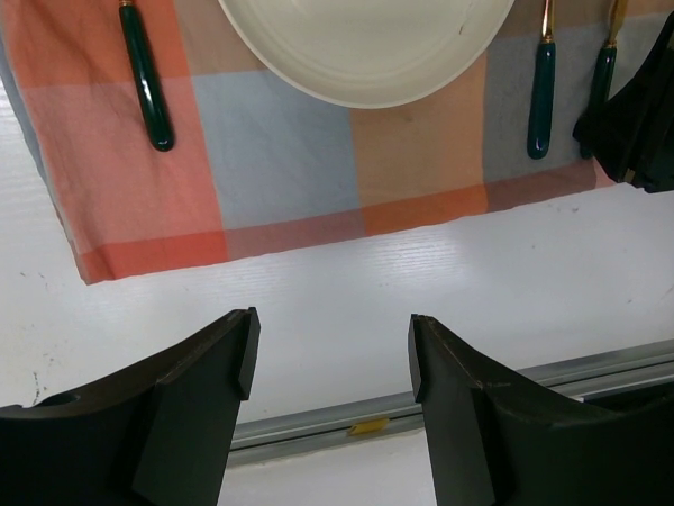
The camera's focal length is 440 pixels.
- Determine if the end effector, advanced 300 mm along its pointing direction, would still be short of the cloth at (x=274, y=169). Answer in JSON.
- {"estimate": false}
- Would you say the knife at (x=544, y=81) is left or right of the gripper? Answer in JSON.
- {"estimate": "right"}
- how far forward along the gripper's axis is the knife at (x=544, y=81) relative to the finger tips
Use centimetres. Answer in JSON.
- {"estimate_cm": 23.2}
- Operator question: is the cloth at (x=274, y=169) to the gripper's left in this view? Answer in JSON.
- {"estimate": true}
